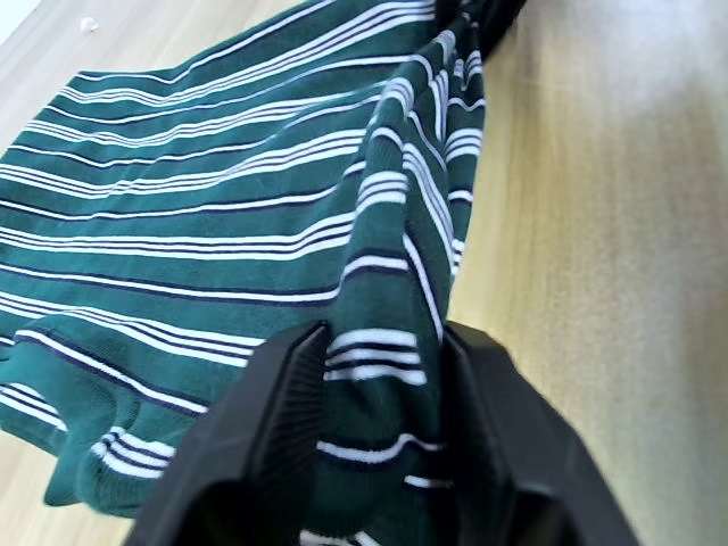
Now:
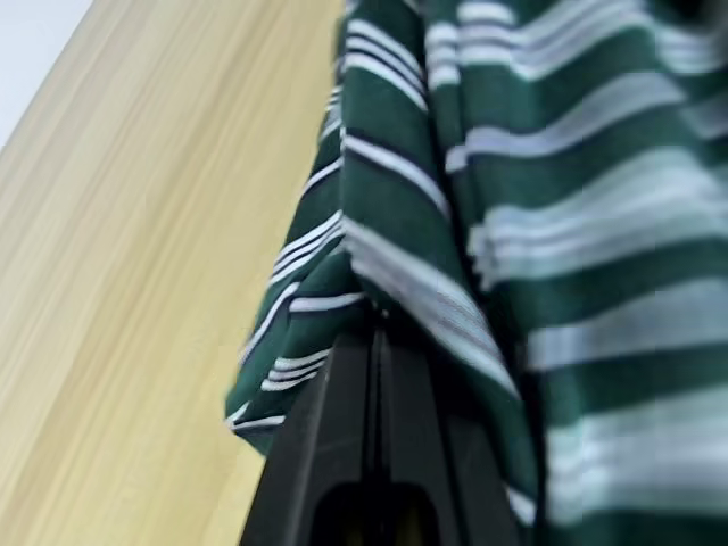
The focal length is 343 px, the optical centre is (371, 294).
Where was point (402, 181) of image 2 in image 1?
moved
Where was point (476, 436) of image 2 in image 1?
on the gripper
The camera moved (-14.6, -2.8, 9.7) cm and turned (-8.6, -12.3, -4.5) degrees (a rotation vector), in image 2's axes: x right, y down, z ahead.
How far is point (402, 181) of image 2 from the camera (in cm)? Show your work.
In image 1: it moved, so can't triangulate
Depth by eye: about 7.6 cm
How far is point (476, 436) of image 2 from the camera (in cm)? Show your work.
In image 1: it moves with the camera, so can't triangulate
Depth by eye: about 6.1 cm
